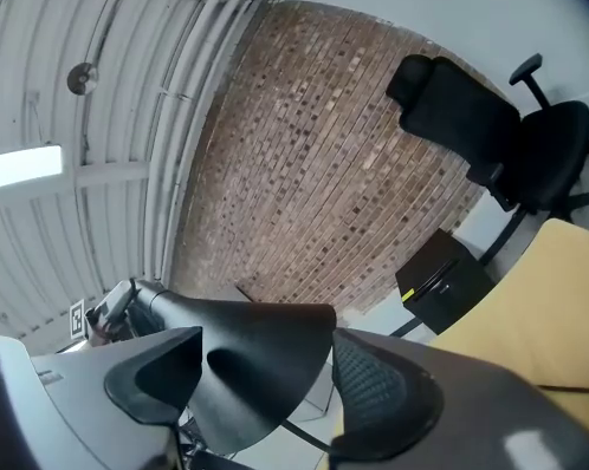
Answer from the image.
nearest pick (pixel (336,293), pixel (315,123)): Pixel (315,123)
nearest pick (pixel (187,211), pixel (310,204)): Pixel (310,204)
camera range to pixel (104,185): 1.12 meters
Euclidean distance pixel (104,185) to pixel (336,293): 2.40 meters
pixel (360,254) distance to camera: 1.29 meters
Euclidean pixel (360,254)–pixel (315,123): 0.98 meters
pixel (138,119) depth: 1.10 meters
